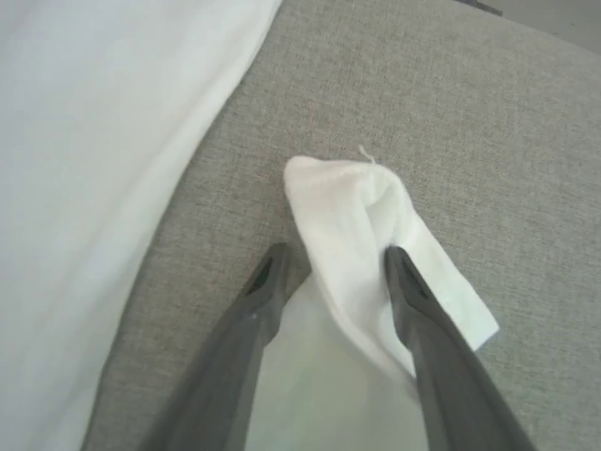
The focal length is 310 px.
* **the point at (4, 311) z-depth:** 10cm
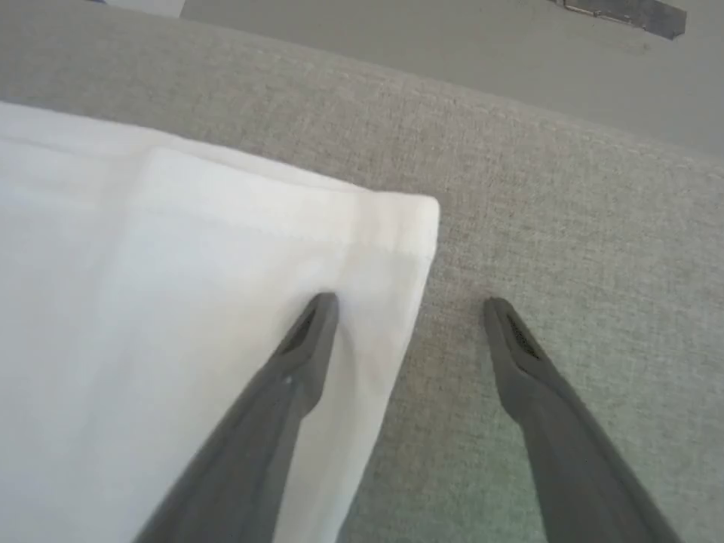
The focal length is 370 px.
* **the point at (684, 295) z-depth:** 10cm
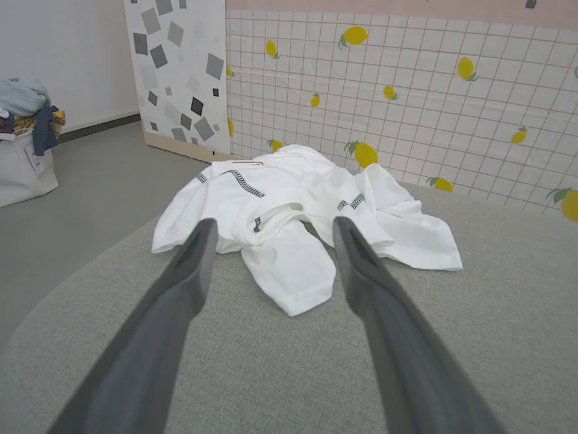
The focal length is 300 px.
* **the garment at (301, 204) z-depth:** 35cm
